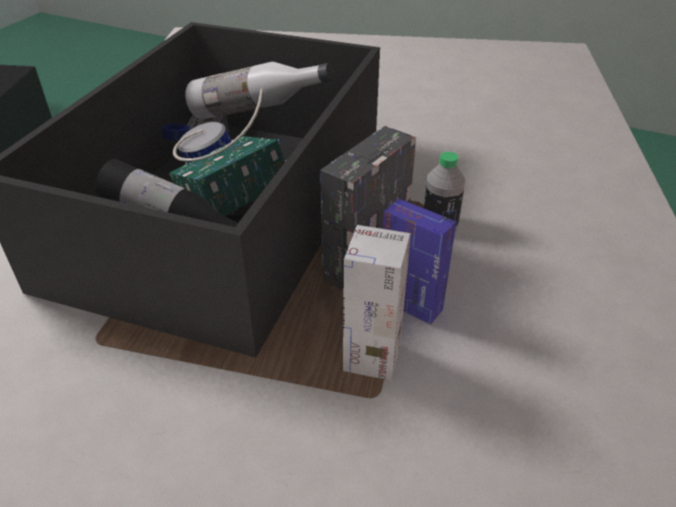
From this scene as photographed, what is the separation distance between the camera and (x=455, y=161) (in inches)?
39.82

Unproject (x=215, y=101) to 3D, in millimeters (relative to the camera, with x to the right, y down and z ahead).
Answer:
(-229, -285, 1165)

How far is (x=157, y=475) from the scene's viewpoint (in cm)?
74.0

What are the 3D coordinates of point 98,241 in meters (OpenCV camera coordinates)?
(-0.320, -0.016, 0.829)

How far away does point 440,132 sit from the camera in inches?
53.86

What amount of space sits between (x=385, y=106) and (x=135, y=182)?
749 millimetres

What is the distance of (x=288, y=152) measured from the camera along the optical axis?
1102mm

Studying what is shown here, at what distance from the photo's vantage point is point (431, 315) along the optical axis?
91.0 centimetres

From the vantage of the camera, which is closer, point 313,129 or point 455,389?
point 455,389

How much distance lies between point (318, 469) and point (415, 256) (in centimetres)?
31.1

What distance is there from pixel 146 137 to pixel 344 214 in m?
0.506

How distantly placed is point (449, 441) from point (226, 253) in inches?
14.23

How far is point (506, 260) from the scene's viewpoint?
1.040 m

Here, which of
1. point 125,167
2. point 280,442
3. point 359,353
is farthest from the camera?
point 125,167

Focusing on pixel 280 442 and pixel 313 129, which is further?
pixel 313 129

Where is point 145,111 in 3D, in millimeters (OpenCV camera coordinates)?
(-359, -265, 1159)

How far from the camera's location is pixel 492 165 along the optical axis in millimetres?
1266

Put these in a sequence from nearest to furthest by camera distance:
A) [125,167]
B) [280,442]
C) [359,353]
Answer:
1. [280,442]
2. [359,353]
3. [125,167]

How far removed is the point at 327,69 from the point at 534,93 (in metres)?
0.674

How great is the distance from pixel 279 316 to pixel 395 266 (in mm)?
280

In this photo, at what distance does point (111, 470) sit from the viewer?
745mm

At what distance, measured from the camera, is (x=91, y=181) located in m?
1.055
